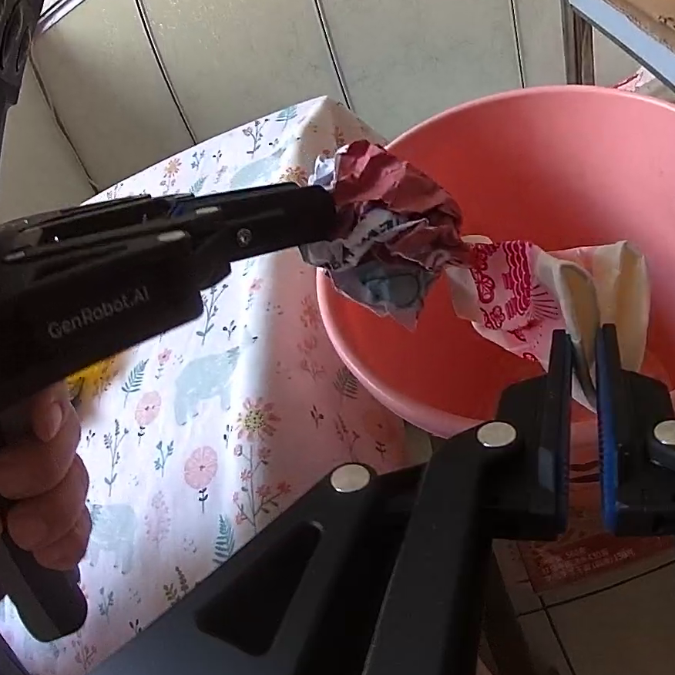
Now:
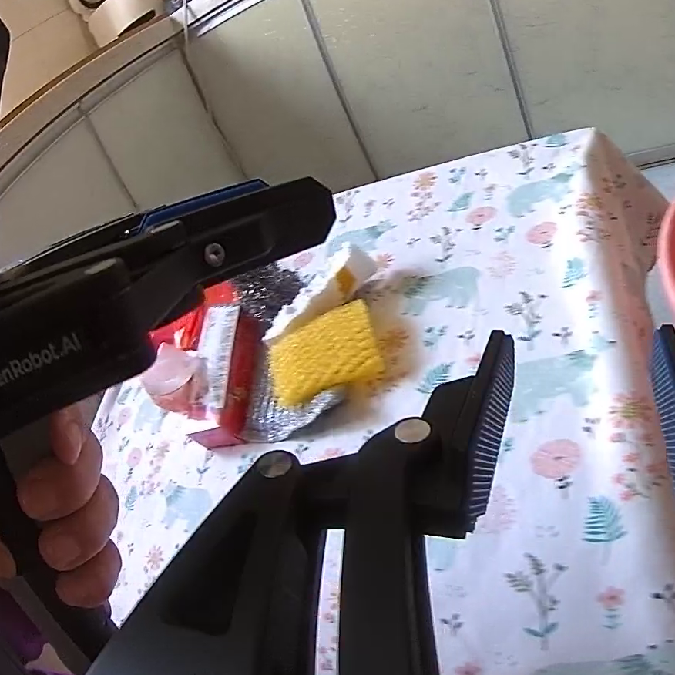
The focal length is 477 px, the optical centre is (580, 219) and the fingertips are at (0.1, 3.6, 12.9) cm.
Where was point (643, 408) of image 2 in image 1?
[267, 418]
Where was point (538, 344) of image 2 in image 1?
[209, 339]
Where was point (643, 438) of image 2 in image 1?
[259, 453]
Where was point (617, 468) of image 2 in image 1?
[236, 485]
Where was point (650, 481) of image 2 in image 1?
[258, 506]
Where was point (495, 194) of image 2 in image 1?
[223, 176]
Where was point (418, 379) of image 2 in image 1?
[124, 378]
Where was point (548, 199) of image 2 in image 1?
[261, 178]
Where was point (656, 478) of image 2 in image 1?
[265, 502]
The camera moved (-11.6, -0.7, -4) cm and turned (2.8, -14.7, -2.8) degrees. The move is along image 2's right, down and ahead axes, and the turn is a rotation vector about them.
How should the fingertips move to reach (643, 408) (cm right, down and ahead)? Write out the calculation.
Same point in image 1: (267, 418)
Lens distortion: too large to triangulate
Depth by eye ≈ 20.9 cm
Right of the camera ≈ 3.0 cm
Down from the camera ≈ 8.8 cm
From the fingertips = (right, down, depth) − fingertips = (3.0, 8.8, 20.9) − (0.1, 3.6, 12.9) = (2.9, 5.2, 8.0) cm
Is that point where the fingertips would close? no
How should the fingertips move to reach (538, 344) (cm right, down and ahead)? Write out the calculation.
Same point in image 1: (209, 339)
Lens distortion: too large to triangulate
Depth by eye ≈ 26.0 cm
Right of the camera ≈ -2.4 cm
Down from the camera ≈ 7.0 cm
From the fingertips = (right, down, depth) − fingertips = (-2.4, 7.0, 26.0) − (0.1, 3.6, 12.9) = (-2.5, 3.4, 13.1) cm
Is that point where the fingertips would close? no
